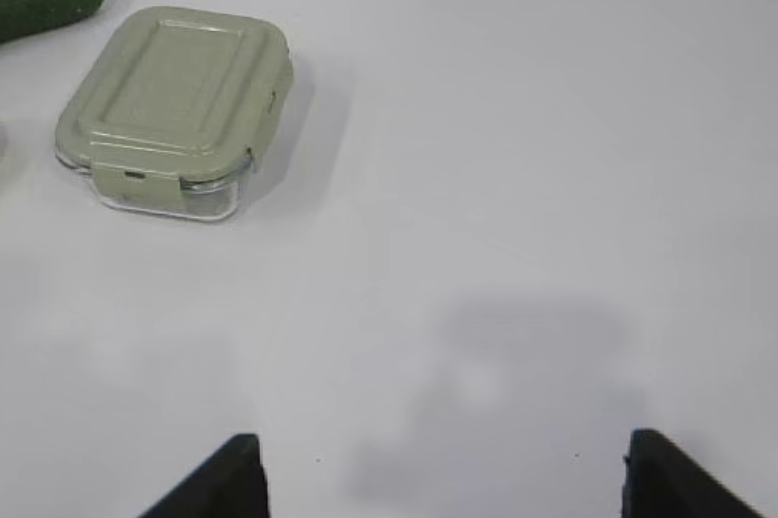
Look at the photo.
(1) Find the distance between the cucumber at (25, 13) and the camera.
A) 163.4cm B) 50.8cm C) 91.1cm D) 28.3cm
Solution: B
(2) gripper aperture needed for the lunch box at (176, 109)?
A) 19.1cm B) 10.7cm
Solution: B
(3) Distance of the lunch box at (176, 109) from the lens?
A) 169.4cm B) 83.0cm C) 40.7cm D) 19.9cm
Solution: C
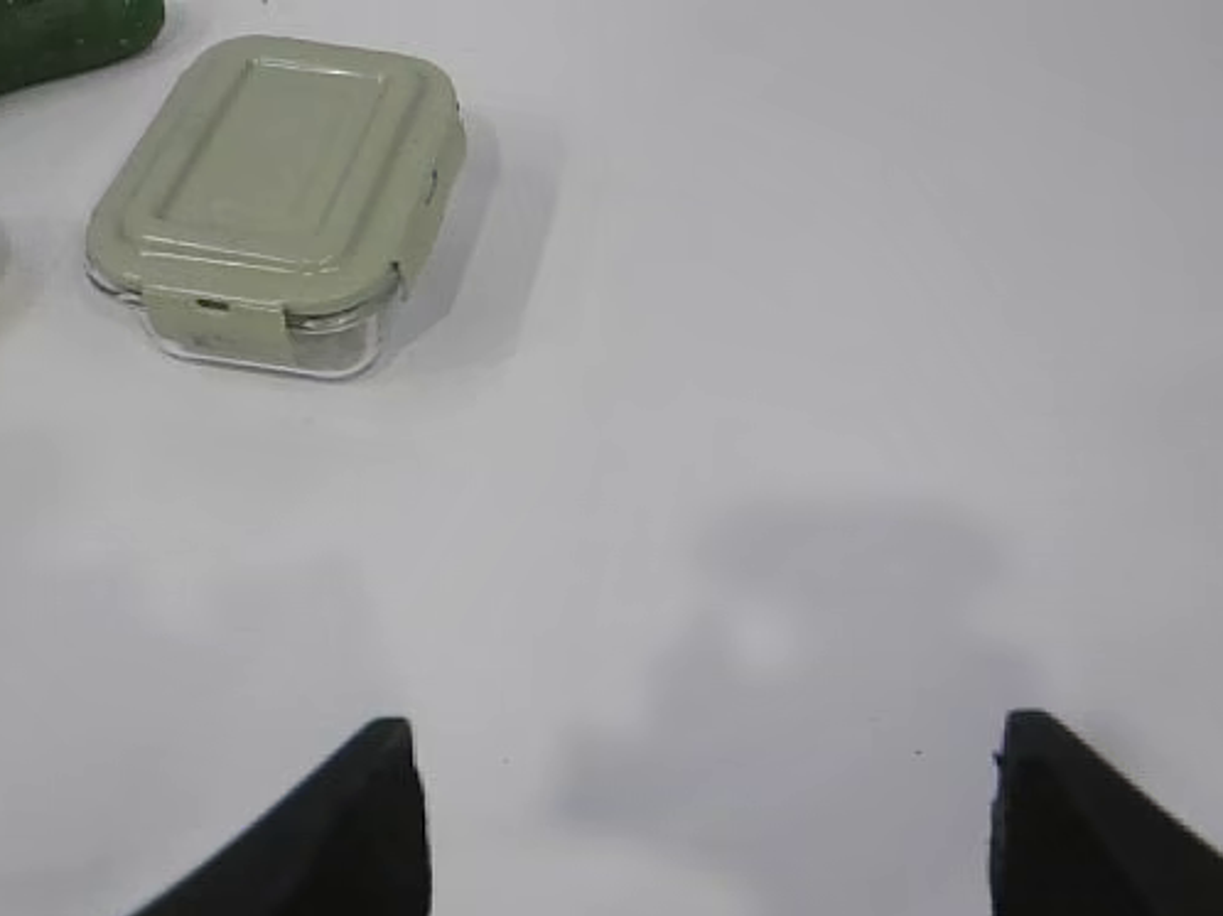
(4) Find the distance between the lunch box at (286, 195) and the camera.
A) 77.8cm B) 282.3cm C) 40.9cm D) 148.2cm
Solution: C
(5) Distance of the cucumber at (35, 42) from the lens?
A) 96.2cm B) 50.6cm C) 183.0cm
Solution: B
